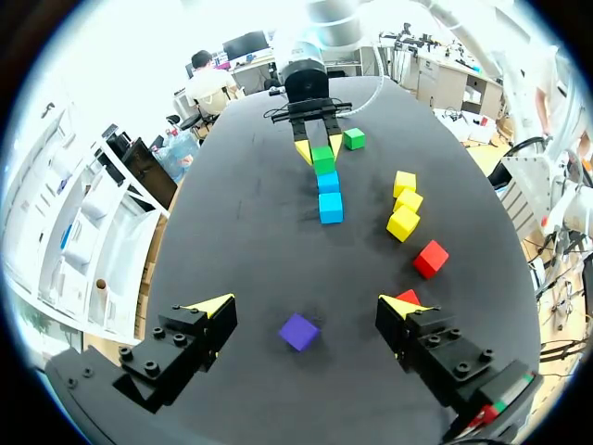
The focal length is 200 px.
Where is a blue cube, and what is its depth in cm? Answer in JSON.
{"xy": [330, 201], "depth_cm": 25.8}
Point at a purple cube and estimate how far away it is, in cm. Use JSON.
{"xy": [299, 333], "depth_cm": 17.8}
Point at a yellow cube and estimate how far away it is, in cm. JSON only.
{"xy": [402, 222], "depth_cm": 22.1}
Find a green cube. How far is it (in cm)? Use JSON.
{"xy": [355, 136], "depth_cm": 32.9}
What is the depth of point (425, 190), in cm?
27.6
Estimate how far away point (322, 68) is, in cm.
22.0
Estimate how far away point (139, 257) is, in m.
1.11
